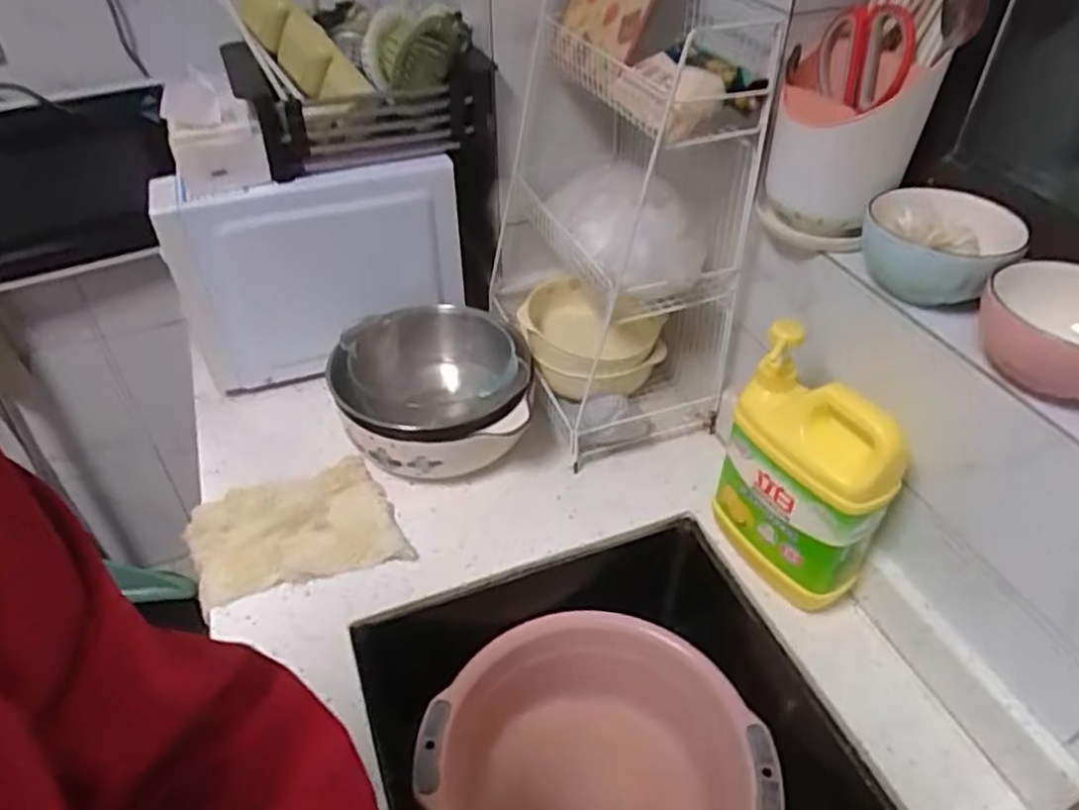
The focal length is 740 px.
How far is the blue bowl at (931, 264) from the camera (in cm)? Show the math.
Edge pixels: (861, 245), (1028, 245)
Actual size ≈ 13.3 cm
Apparent size = 1028 − 861 = 167 px
Distance = focal length × actual size ÷ apparent size = 740 × 13.3 ÷ 167 = 58.9 cm
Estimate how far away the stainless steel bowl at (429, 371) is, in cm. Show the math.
Edge pixels: (326, 373), (531, 367)
Actual size ≈ 23.9 cm
Apparent size = √((531 − 326)² + (373 − 367)²) = 205 px
Distance = focal length × actual size ÷ apparent size = 740 × 23.9 ÷ 205 = 86.3 cm
